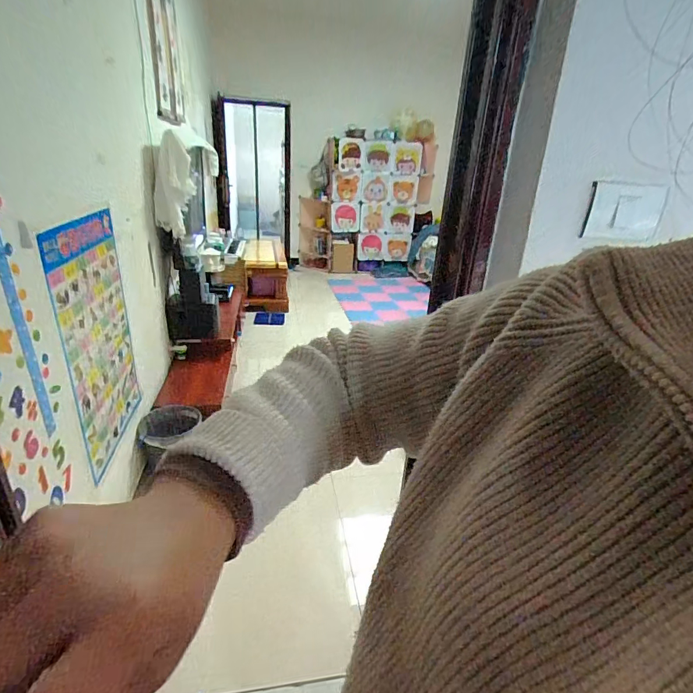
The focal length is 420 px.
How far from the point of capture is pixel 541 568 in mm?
169

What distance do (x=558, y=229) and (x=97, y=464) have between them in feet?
4.520

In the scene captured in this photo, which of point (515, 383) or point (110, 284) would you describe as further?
point (110, 284)

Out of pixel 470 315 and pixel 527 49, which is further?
pixel 527 49

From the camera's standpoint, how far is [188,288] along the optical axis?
7.183ft

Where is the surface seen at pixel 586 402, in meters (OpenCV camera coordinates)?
(0.108, 0.025, 0.188)

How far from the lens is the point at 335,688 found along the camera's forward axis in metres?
1.072

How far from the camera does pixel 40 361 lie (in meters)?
0.971

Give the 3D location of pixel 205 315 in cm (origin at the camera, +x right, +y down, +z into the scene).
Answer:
(-76.3, -16.6, 227.3)

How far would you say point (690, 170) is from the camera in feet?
1.811

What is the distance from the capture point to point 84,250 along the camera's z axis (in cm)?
120.6

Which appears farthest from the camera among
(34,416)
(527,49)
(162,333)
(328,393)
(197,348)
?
(197,348)

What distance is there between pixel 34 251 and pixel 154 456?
896mm

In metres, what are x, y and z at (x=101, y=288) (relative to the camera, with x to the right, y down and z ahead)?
(-0.766, -0.181, 1.311)

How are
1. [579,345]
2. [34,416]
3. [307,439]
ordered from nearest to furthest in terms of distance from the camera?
[579,345], [307,439], [34,416]

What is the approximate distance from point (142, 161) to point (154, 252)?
406 mm

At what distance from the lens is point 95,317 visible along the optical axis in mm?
1262

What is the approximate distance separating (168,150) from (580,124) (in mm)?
1752

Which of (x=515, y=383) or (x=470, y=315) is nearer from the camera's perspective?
(x=515, y=383)

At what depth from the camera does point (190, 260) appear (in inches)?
83.15

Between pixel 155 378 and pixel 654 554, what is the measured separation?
7.195ft

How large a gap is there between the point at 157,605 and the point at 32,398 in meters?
0.990

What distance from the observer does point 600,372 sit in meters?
0.188
